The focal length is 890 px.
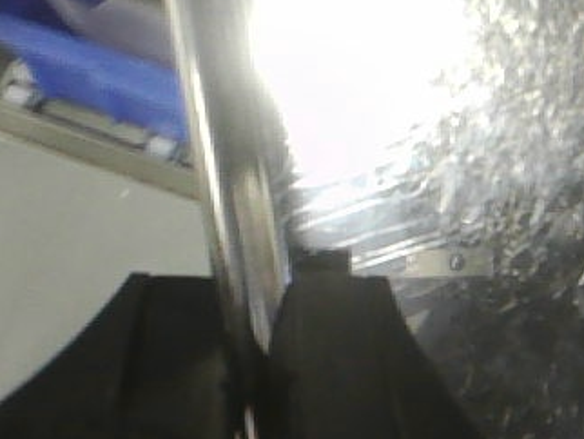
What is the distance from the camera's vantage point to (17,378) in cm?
102.8

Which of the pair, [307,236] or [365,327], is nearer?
[365,327]

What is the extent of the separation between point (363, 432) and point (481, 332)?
83mm

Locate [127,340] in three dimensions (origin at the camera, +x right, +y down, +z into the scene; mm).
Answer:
(-18, 13, 100)

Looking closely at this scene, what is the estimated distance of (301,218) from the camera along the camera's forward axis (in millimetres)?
154

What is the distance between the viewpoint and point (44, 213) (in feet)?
3.705

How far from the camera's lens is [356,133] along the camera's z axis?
0.510 ft

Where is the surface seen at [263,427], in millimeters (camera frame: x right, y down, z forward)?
(-3, 24, 106)

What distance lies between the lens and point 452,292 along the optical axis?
0.163 metres

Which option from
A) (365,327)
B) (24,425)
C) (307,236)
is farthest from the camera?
(307,236)

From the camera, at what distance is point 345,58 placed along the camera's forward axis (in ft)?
0.503

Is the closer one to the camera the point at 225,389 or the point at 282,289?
the point at 225,389

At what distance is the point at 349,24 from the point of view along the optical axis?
0.500 feet

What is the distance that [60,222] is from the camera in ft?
3.717

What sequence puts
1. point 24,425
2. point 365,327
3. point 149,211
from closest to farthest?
1. point 24,425
2. point 365,327
3. point 149,211

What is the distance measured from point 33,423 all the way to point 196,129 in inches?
2.24

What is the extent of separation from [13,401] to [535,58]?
0.112 m

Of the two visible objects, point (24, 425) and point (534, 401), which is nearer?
point (24, 425)

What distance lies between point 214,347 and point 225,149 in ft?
0.124

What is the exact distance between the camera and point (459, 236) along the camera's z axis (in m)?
0.162

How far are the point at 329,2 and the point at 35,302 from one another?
1012mm

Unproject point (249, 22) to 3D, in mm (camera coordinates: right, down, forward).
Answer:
(-7, -33, 146)
